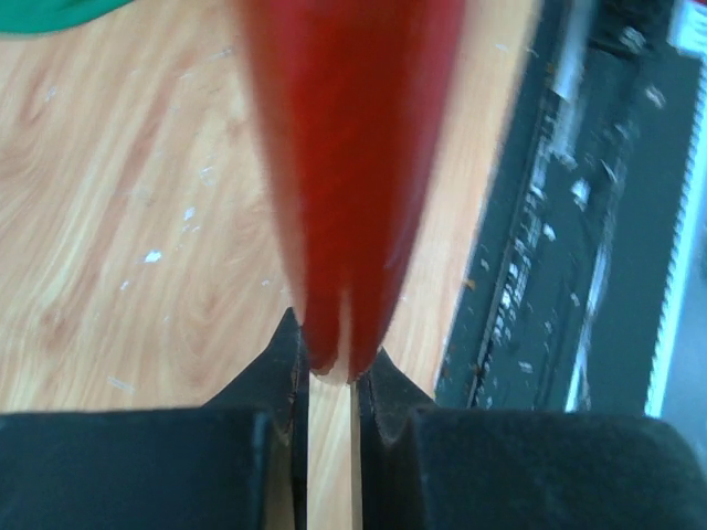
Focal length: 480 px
1. What is the depth value of point (679, 163) (centimetres)? Roughly is fine. Format: JSON
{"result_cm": 39}
2. What is the depth value of point (52, 171) (centimetres)? Roughly is fine. Format: JSON
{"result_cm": 36}
3. What is the depth value of point (587, 318) (centimetres)? Roughly is fine. Format: JSON
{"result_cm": 36}
